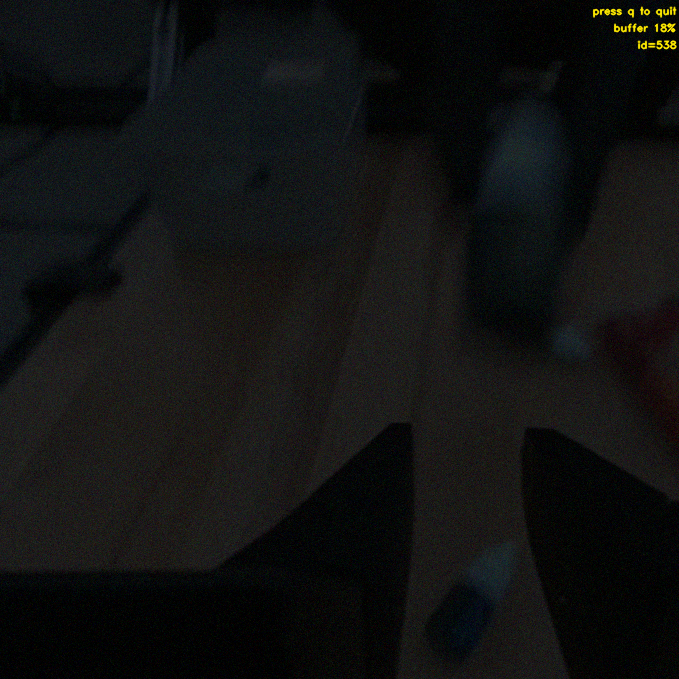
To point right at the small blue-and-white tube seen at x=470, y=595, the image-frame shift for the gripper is down.
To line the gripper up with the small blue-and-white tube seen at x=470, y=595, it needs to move 1.3 cm to the right.
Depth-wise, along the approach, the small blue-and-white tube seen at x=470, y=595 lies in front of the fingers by 8.2 cm.
